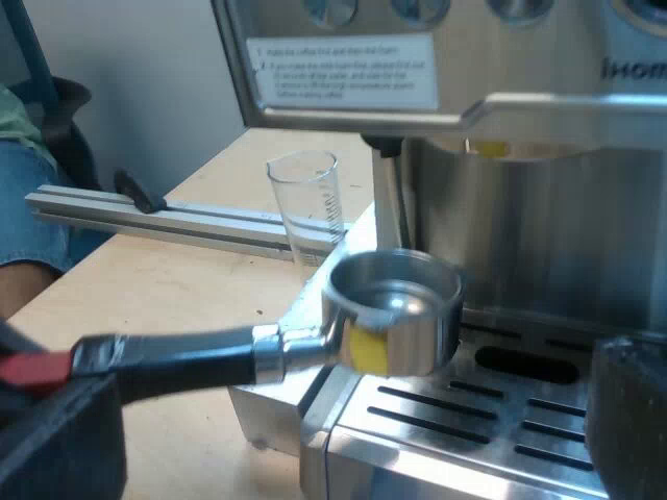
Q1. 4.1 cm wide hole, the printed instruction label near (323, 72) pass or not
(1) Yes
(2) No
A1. 1

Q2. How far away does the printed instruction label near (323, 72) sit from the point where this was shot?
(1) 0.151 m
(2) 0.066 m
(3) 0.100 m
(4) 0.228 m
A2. 4

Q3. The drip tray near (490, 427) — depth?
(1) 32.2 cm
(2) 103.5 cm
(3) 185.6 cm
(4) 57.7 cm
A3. 1

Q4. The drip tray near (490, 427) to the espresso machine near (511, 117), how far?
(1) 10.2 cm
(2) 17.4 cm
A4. 2

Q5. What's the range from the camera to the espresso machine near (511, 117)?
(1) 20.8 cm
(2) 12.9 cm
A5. 1

